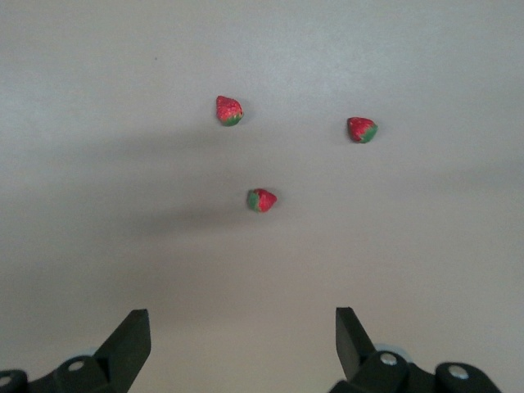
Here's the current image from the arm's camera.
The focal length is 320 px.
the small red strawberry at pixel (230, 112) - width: 3.2 centimeters.
